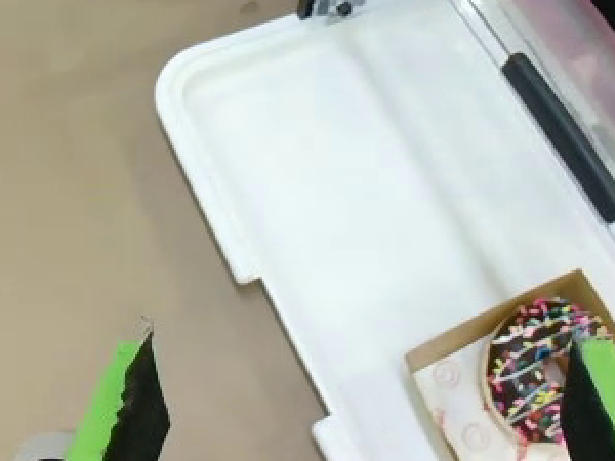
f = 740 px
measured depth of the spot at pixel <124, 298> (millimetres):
478
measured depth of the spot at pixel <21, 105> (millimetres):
525
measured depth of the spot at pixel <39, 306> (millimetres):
469
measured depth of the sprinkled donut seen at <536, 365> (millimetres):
444
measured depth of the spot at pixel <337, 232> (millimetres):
504
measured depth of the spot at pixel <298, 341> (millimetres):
462
